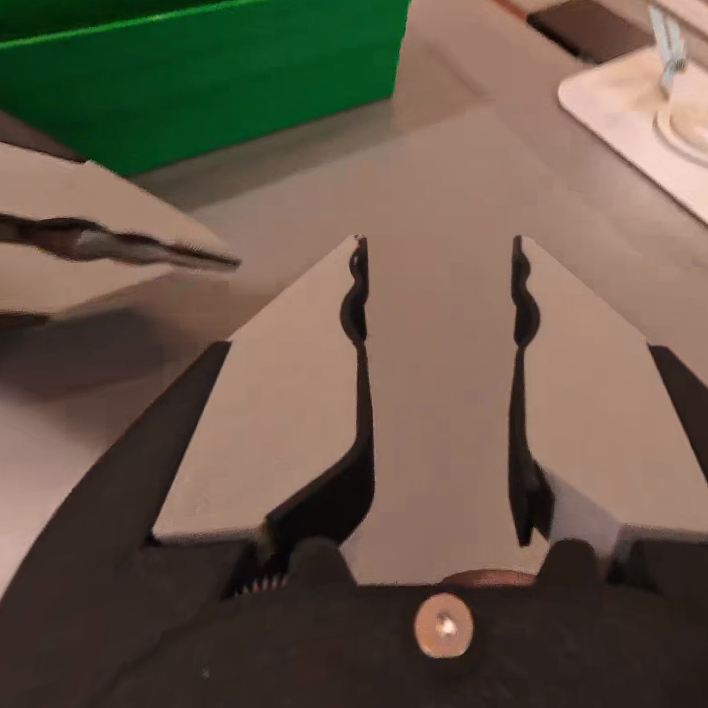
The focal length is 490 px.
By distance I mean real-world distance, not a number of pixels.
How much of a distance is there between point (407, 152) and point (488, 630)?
1.158ft

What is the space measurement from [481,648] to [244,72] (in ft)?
1.11

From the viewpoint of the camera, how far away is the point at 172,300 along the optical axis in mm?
301

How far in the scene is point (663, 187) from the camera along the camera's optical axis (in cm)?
32.9

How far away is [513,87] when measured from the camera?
15.31 inches

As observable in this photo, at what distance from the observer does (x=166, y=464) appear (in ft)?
0.26

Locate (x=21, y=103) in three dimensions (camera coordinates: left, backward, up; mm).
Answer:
(166, -273, 132)

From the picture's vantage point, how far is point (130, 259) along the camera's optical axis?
0.674 ft

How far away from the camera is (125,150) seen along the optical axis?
0.33 metres

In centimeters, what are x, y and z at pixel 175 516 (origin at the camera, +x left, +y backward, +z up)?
(2.2, -7.2, -2.0)

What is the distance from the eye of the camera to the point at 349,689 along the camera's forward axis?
0.05 meters

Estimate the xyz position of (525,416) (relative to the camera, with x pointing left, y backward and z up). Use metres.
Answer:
(-0.028, -0.076, -0.009)

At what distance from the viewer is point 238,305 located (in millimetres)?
298

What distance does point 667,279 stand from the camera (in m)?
0.29
